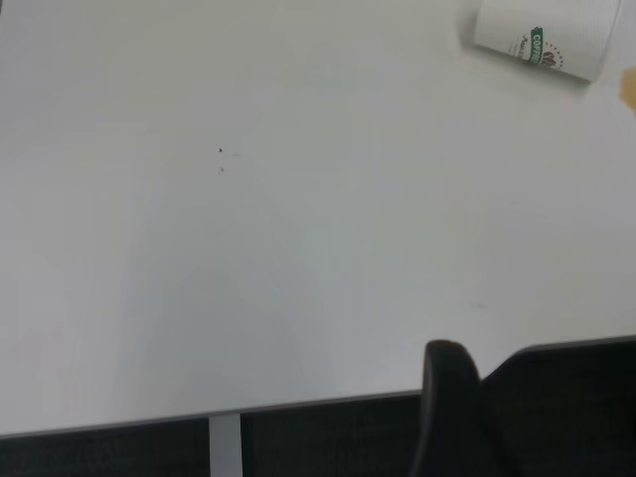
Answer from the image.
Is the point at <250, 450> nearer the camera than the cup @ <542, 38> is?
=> No
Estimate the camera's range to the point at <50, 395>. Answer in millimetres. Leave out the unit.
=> 470
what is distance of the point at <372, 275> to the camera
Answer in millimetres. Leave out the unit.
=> 512
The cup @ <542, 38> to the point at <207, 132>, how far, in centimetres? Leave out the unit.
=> 31.5
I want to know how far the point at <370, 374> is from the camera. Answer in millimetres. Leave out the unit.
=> 477
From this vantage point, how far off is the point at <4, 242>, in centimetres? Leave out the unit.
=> 52.4
